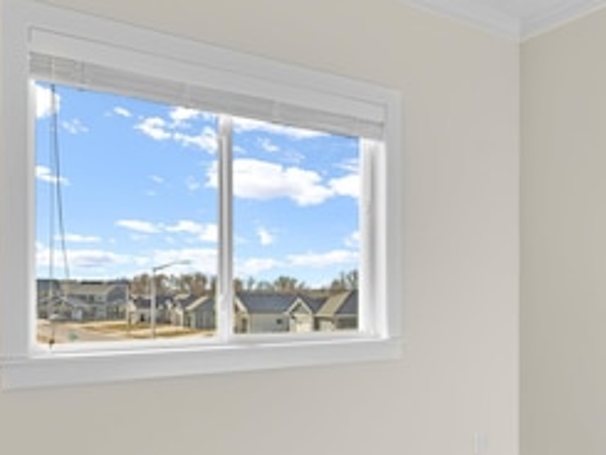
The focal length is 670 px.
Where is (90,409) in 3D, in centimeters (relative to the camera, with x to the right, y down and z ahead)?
(-76, 69, 270)

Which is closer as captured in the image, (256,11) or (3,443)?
(3,443)

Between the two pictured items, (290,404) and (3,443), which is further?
(290,404)

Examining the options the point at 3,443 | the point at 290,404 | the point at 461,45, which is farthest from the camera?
the point at 461,45

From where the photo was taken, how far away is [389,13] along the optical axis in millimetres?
3488

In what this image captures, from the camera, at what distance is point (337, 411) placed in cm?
314

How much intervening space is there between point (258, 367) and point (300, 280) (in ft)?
1.58

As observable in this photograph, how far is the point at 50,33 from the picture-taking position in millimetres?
2791

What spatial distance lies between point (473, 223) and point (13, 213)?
2121 millimetres

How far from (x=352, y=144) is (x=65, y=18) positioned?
4.17ft

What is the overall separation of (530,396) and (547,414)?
16 centimetres

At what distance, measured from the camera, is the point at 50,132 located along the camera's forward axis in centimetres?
284

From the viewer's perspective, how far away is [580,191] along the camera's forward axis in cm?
339

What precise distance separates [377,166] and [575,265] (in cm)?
116

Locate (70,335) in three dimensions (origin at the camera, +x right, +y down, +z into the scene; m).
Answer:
(-0.83, 0.43, 2.79)

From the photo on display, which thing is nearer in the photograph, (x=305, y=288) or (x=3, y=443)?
(x=3, y=443)

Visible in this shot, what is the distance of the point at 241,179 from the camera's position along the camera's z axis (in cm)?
317

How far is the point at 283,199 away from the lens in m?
3.26

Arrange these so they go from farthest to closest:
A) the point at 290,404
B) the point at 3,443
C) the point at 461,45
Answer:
the point at 461,45 → the point at 290,404 → the point at 3,443

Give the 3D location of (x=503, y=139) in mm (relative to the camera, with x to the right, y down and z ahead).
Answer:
(1153, -503, 3789)

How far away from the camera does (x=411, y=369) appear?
3.36 m

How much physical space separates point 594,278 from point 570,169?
2.02 feet

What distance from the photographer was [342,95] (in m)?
3.30
